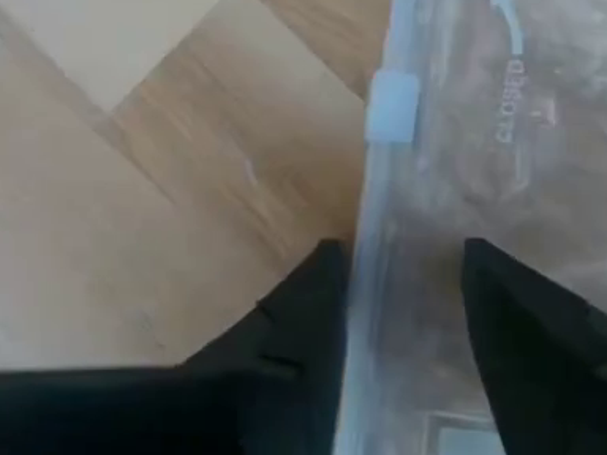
the white slider at column 394, row 105 length (cm):
1.4
the white slider at column 394, row 105 distance from viewpoint (cm):
10.3
